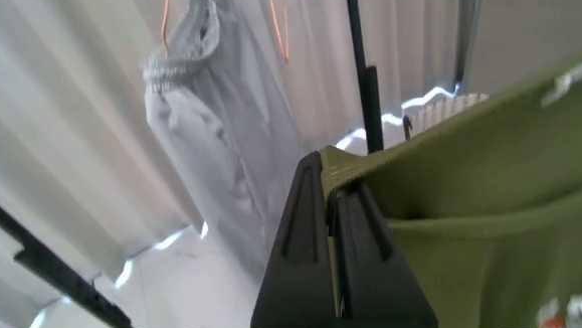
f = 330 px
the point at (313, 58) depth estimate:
137 centimetres
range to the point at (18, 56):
90 centimetres
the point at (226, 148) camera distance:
46 centimetres
